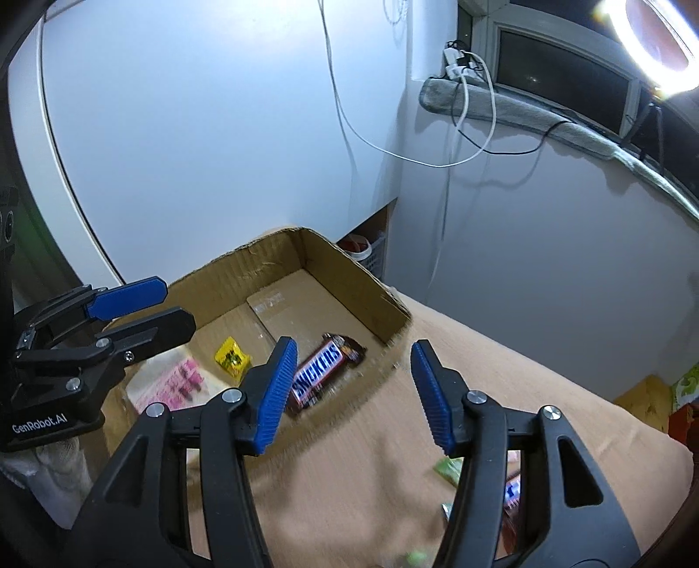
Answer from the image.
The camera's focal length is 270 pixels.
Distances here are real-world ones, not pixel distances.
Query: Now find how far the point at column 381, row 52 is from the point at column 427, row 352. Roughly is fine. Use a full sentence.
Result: Taking depth into account, the point at column 427, row 352 and the point at column 381, row 52 are 53 cm apart.
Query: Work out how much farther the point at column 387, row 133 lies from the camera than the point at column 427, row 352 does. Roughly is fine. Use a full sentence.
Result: The point at column 387, row 133 is farther from the camera than the point at column 427, row 352 by 42 cm.
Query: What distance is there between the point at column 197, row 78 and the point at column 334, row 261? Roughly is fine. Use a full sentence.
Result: distance from the point at column 197, row 78 to the point at column 334, row 261 is roughly 25 cm
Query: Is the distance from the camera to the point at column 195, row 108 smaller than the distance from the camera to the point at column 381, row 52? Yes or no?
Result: Yes.
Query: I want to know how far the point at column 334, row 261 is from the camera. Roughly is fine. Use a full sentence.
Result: The point at column 334, row 261 appears at a camera distance of 25 cm.
